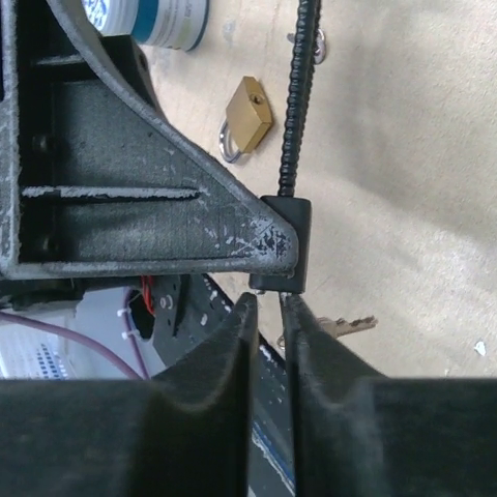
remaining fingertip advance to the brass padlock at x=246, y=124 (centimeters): 16
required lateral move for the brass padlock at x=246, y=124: left
